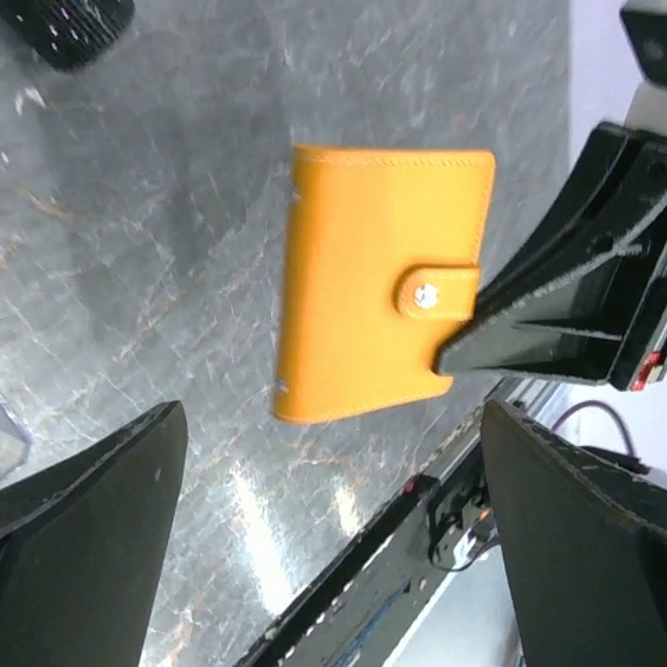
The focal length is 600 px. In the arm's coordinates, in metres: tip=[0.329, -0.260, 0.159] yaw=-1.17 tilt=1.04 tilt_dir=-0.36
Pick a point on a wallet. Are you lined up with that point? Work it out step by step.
Wallet: pixel (389, 207)
Spot straight below the gripper: (49, 331)
Offset right in the picture ≈ 0.066 m
Offset up in the picture ≈ 0.049 m
Picture right, in the arm's axes = (cos(yaw), sin(yaw)) = (cos(-1.17), sin(-1.17)) = (0.390, -0.921)
Picture up, in the arm's axes = (-sin(yaw), cos(yaw)) = (0.921, 0.390)
Move = offset right · picture right + offset up · picture up = 0.066 · (0.390, -0.921) + 0.049 · (0.921, 0.390) = (0.071, -0.042) m
Goal = tip + move = (0.329, -0.260) + (0.071, -0.042) = (0.400, -0.302) m
Distance to move = √(0.071² + (-0.042)²) = 0.082 m
Lined up (within 0.02 m)? 0.082 ≥ 0.02, so no
